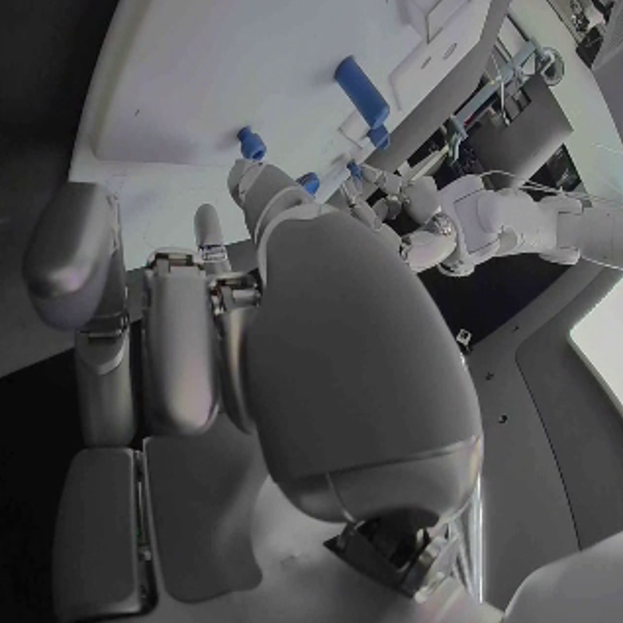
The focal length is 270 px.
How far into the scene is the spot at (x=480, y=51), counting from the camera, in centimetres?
Around 31.4 cm.
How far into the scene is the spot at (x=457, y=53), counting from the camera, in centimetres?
Around 24.5 cm.
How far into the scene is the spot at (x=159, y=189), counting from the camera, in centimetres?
Around 13.2 cm.
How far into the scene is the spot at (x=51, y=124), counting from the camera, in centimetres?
Around 6.0 cm.
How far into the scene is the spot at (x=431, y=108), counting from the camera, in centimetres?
Around 39.9 cm.
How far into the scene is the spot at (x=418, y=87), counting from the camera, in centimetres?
Around 25.6 cm.
